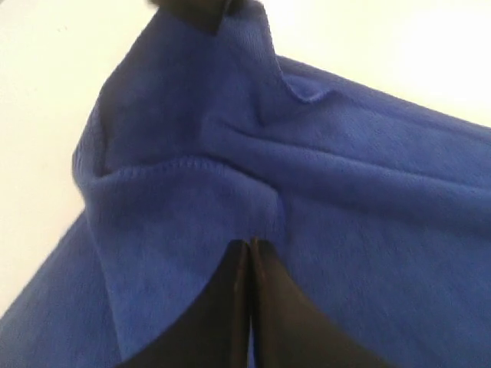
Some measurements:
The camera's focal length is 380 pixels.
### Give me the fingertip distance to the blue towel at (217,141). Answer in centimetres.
approx. 12.8 centimetres

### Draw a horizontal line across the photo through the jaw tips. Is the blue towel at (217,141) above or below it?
above

